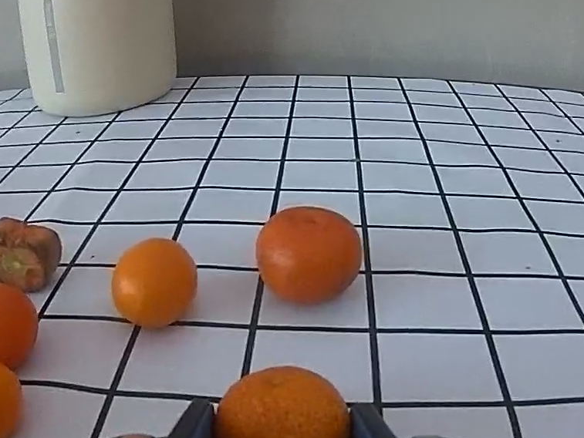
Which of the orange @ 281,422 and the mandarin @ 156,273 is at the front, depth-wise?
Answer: The orange
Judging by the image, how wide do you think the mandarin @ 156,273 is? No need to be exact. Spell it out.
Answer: Three centimetres
